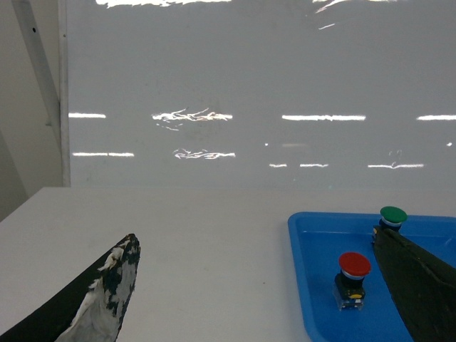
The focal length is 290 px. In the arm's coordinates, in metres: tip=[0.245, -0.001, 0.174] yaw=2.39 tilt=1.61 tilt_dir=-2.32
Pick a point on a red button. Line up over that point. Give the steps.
Red button: pixel (353, 278)
Spot straight below the gripper: below the picture
Offset right in the picture ≈ 0.142 m
Offset up in the picture ≈ 0.169 m
Picture right, in the arm's axes = (cos(yaw), sin(yaw)) = (cos(2.39), sin(2.39)) = (-0.731, 0.683)
Picture up, in the arm's axes = (-sin(yaw), cos(yaw)) = (-0.683, -0.731)
Move = offset right × picture right + offset up × picture up = 0.142 × (-0.731, 0.683) + 0.169 × (-0.683, -0.731) = (-0.219, -0.027) m
Goal = tip + move = (0.245, -0.001) + (-0.219, -0.027) = (0.026, -0.028) m
Distance to move = √((-0.219)² + (-0.027)²) = 0.221 m
Lined up already (within 0.02 m)? 0.221 ≥ 0.02, so no
